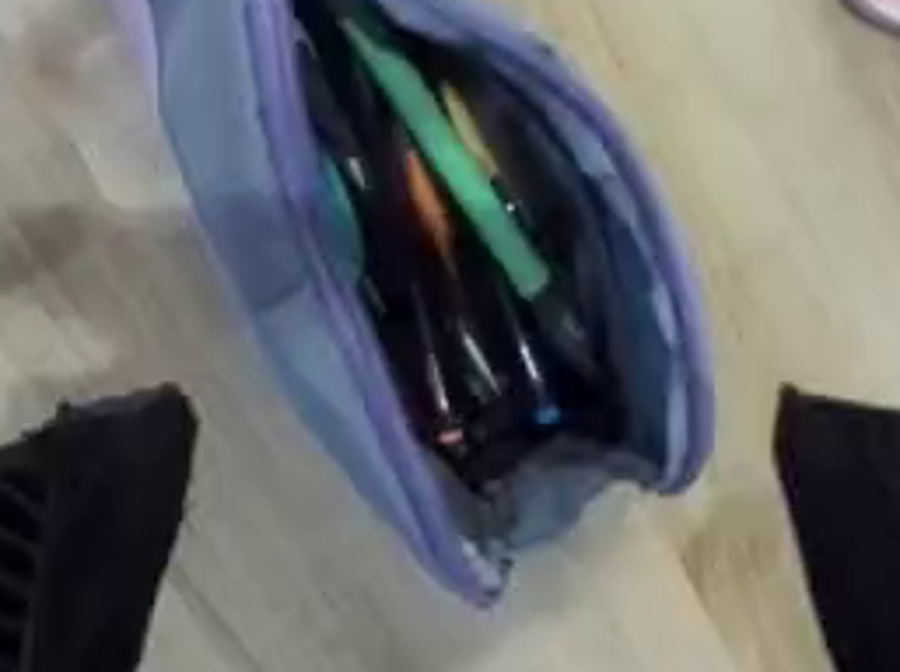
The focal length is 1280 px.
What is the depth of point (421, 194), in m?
0.35
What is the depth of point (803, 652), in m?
0.44
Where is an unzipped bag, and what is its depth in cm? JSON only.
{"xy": [390, 180], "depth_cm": 34.9}
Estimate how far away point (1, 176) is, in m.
0.35
